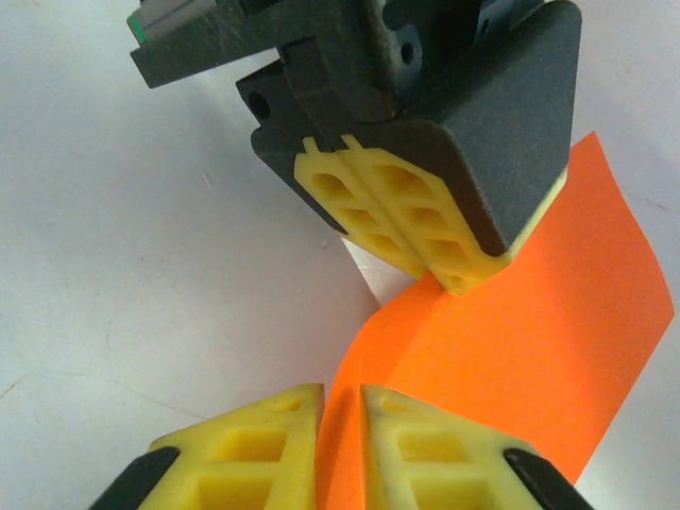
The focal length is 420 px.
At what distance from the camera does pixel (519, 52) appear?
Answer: around 7.1 cm
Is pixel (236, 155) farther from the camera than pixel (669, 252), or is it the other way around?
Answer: pixel (669, 252)
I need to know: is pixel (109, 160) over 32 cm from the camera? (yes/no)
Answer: no
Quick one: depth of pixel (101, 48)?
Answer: around 14.3 cm
